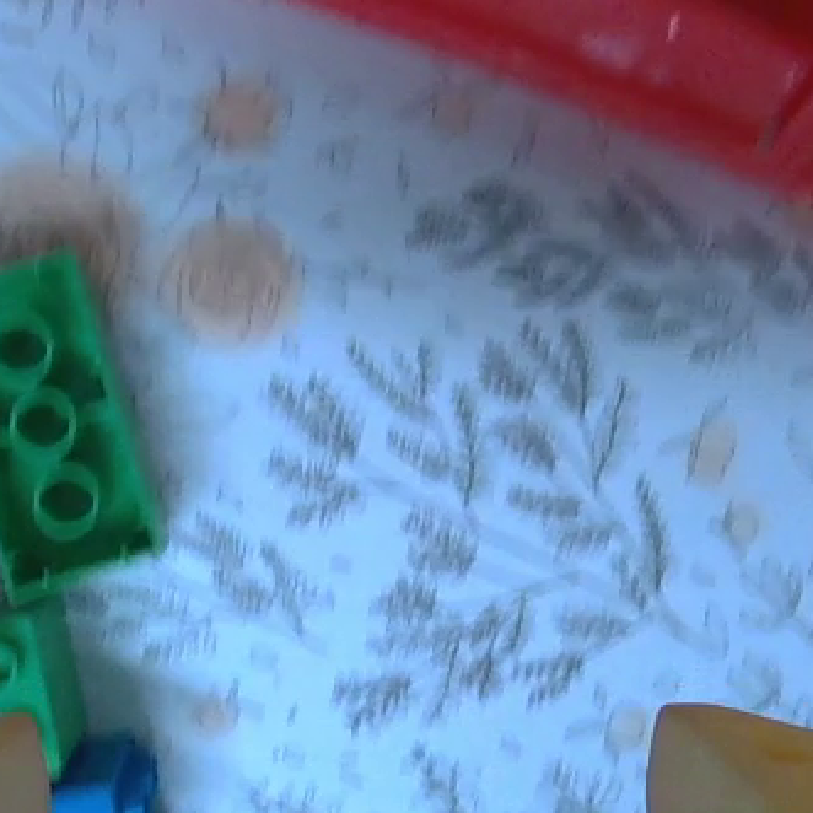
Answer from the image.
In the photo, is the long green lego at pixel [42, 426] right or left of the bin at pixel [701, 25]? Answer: left
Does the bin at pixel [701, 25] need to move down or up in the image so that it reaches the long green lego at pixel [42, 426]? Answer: down
